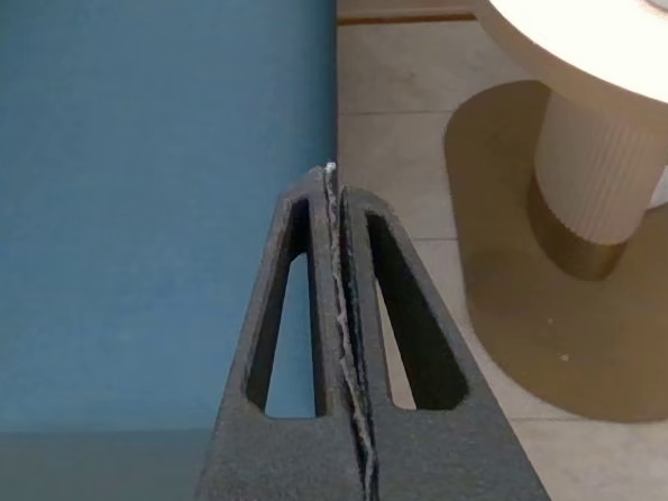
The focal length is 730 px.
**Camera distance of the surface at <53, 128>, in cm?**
78.4 centimetres

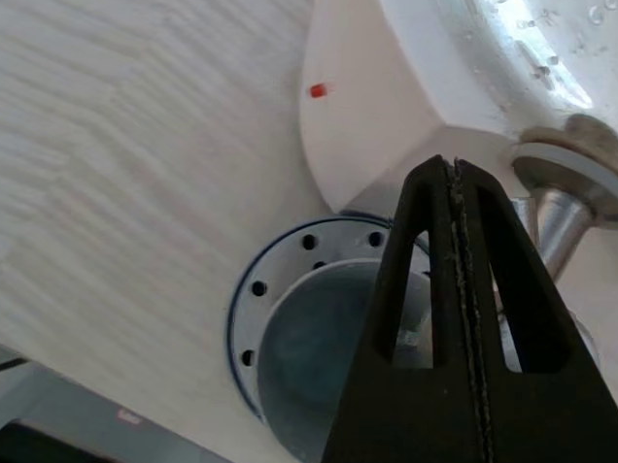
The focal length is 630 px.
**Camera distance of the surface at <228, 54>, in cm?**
38.1 centimetres

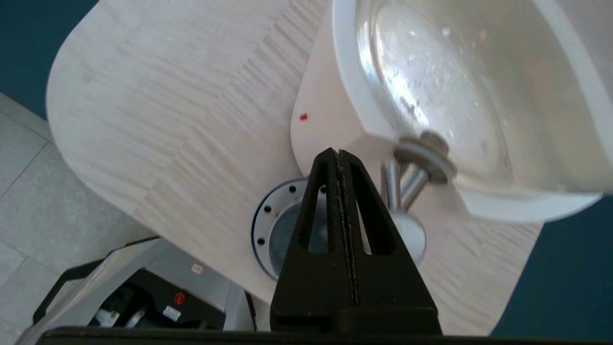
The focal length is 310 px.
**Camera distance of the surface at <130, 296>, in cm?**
85.1 centimetres

